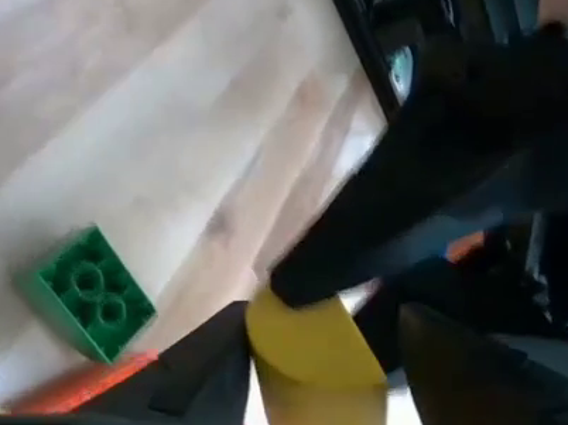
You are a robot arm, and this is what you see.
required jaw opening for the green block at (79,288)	0.035 metres.
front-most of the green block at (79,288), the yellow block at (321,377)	The yellow block.
